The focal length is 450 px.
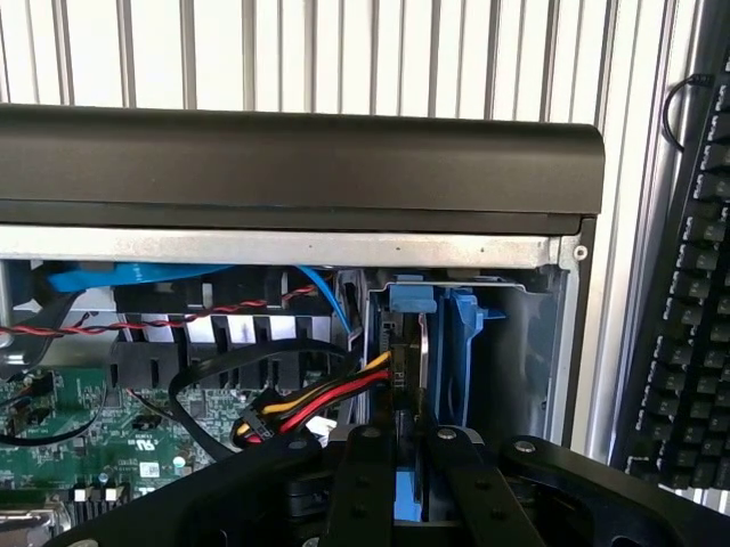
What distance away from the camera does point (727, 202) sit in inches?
11.50

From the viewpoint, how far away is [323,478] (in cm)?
9.5

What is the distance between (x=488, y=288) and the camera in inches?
8.11

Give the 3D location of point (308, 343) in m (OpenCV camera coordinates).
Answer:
(-0.027, 0.032, 0.218)

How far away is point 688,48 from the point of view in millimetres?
307

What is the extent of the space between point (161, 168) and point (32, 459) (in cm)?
29.4

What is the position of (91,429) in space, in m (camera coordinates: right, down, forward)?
(-0.192, 0.106, 0.312)

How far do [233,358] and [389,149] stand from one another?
0.395 ft

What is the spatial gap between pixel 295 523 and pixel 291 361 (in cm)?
13.6

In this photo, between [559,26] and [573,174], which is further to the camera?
[559,26]

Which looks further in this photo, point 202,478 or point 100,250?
point 100,250

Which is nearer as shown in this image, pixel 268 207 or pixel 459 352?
pixel 268 207

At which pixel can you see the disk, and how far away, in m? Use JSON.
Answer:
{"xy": [463, 341], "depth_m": 0.197}

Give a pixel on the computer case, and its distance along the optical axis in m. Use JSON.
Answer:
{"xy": [298, 158], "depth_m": 0.140}

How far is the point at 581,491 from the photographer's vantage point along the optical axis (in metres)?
0.087

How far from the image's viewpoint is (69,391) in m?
0.306

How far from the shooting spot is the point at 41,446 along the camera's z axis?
0.310m

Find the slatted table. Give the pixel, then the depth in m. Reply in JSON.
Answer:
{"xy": [341, 51], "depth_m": 0.298}

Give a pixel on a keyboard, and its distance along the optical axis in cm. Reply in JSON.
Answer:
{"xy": [684, 319], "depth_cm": 30.3}

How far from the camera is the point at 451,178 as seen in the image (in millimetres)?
143

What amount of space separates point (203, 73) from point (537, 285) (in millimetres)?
257
